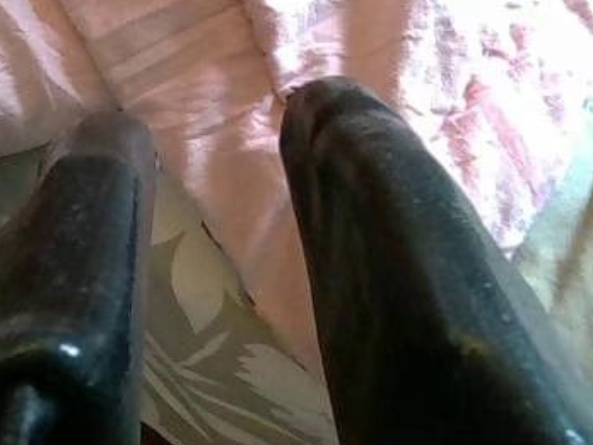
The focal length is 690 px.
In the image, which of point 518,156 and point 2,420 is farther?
point 518,156

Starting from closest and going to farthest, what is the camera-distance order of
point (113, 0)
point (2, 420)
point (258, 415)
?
point (2, 420), point (113, 0), point (258, 415)

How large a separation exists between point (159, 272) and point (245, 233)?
0.173ft

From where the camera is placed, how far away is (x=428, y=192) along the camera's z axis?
2.79 inches

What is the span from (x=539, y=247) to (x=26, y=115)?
0.201 meters

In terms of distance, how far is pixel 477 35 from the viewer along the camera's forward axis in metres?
0.260

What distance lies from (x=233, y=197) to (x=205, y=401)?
0.406 ft

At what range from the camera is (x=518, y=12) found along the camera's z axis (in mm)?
273

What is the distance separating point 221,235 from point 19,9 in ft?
0.383

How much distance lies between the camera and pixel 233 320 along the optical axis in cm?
27.5

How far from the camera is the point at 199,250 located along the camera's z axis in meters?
0.270

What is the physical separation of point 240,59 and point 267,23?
0.016 metres

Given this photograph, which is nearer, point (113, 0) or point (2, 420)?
point (2, 420)

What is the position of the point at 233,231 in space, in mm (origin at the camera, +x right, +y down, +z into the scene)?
(-25, 4, 253)

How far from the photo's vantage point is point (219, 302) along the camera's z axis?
27.4cm

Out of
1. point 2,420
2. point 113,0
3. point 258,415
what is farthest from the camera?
point 258,415

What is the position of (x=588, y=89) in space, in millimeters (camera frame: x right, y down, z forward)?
(113, -52, 282)

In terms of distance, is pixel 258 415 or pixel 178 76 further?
pixel 258 415

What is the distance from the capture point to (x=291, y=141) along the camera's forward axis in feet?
0.329

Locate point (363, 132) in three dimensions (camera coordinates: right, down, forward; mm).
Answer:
(7, -10, 79)

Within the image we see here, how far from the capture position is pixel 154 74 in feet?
0.820

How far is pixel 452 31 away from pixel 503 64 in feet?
0.083

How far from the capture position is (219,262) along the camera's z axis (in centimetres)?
26.7
